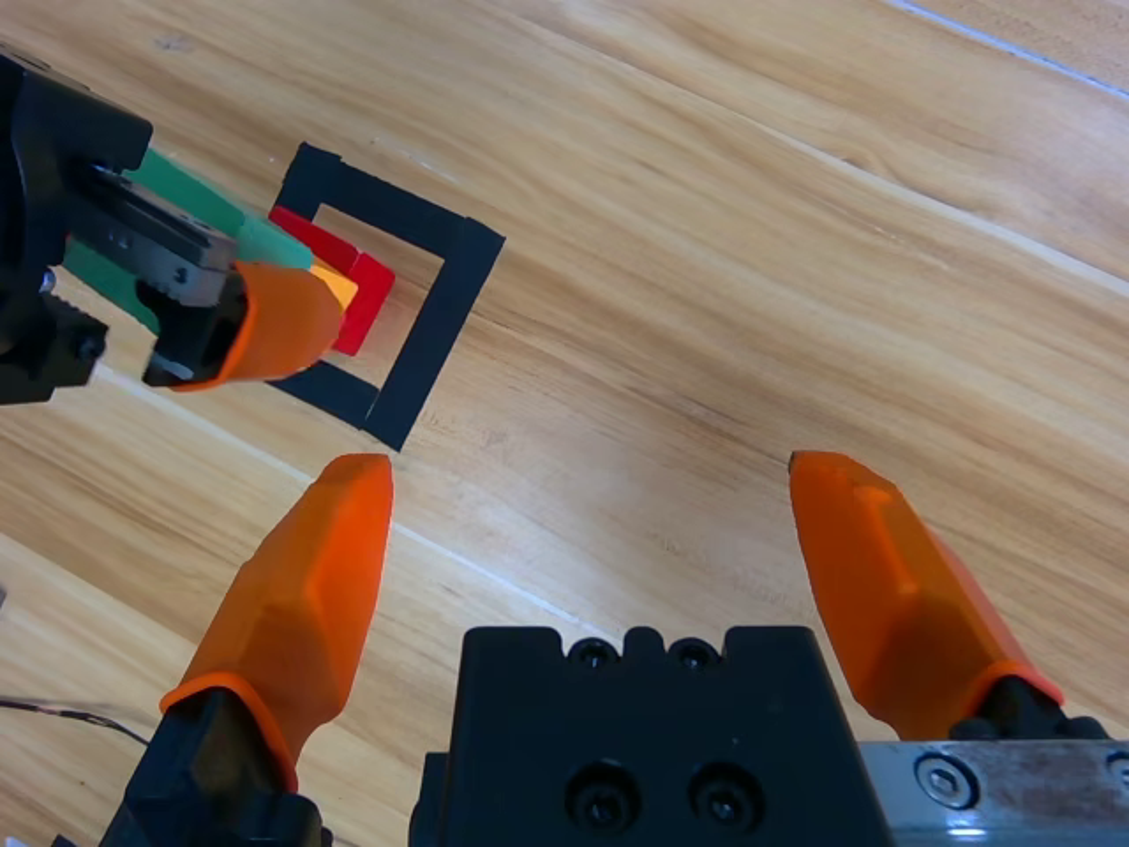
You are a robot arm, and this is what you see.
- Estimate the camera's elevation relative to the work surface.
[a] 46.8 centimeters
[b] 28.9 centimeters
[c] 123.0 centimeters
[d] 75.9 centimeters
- b
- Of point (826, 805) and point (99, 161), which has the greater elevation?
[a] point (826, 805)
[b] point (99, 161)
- a
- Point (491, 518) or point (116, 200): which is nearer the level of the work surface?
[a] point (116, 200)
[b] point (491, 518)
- b
